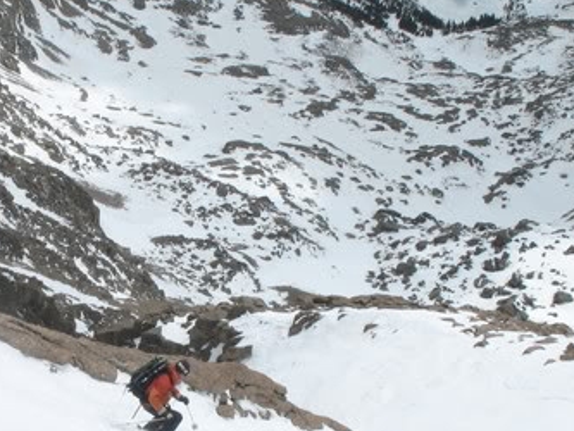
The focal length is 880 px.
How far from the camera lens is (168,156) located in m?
73.9

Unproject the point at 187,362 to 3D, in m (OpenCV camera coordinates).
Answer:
(-1.45, 2.14, 12.62)

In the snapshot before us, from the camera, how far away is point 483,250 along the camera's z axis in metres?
62.9

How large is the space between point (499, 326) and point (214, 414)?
13.5 m

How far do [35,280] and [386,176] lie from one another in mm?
52614

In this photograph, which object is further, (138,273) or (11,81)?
(11,81)

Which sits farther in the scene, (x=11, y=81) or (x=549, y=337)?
(x=11, y=81)

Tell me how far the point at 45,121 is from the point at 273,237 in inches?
763

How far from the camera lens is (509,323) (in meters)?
27.1

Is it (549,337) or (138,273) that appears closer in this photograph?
(549,337)

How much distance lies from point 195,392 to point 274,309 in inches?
631

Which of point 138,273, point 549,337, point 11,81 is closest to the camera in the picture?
point 549,337

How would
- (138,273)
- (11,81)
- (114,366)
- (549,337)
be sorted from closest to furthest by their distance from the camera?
(114,366) < (549,337) < (138,273) < (11,81)

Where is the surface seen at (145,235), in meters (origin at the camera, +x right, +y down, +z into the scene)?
(-9.44, 1.31, 58.42)

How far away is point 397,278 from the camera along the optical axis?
202ft

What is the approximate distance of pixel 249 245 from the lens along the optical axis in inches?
2441

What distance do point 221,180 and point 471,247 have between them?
784 inches

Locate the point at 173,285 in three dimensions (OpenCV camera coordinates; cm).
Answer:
(-672, 411, 5164)

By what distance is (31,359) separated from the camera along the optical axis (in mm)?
13523

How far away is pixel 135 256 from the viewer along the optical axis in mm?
53409

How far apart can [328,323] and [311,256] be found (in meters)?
36.2

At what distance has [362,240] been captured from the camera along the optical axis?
69.5 meters

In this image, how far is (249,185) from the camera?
71.2m
